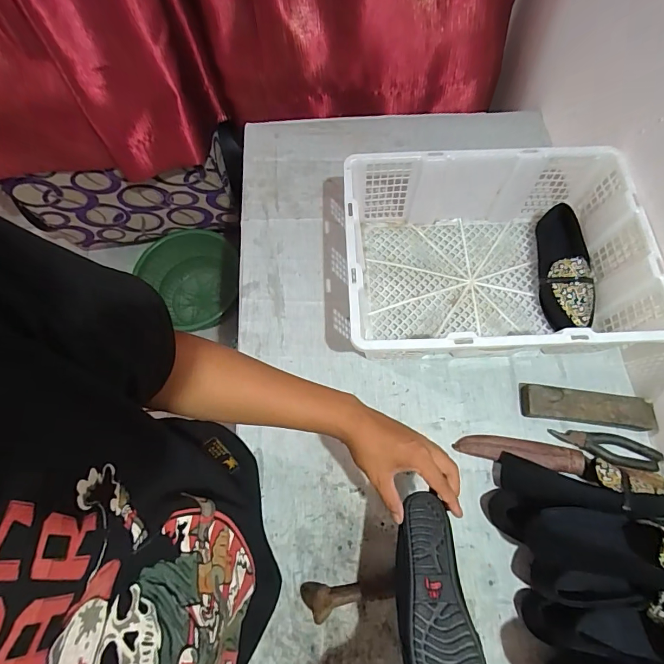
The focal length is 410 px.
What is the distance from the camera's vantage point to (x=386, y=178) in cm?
71.6

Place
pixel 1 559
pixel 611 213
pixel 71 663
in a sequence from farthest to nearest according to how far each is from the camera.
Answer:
pixel 611 213
pixel 71 663
pixel 1 559

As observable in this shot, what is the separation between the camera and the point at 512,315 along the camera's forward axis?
2.435 feet

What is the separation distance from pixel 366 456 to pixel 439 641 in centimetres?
19.5

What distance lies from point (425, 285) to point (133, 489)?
61.0cm

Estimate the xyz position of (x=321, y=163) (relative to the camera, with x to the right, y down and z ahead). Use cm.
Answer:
(-2.4, -37.5, 88.3)

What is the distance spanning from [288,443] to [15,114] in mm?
978

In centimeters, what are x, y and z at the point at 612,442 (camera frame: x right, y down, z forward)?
(45.2, 17.6, 65.7)

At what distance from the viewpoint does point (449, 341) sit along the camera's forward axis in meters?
0.569

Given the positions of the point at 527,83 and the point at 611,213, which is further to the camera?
the point at 527,83

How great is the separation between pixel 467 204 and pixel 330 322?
13.70 inches

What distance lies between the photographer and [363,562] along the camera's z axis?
628 millimetres

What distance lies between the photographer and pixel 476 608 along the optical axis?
0.610 meters

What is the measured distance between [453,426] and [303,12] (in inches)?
36.18

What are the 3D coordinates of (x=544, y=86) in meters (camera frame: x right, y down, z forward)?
(0.540, -0.625, 0.992)

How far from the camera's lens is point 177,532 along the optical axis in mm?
322

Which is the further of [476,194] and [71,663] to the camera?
[476,194]

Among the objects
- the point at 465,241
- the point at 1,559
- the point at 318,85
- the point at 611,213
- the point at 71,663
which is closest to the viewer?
the point at 1,559

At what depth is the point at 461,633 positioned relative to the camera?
1.448 ft

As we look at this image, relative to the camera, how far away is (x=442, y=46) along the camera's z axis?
85.2 cm

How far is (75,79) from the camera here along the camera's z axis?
870 mm

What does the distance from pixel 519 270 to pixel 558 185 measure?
0.167m

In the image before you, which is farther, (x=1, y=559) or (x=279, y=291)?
(x=279, y=291)
